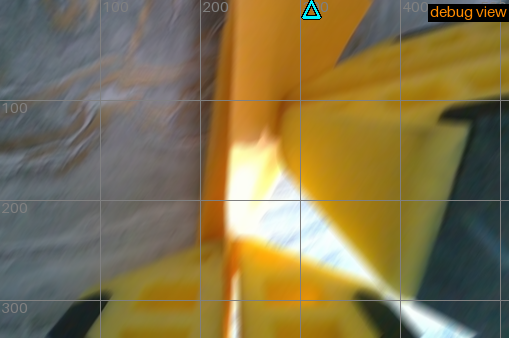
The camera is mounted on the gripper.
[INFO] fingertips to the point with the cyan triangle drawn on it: 66 millimetres
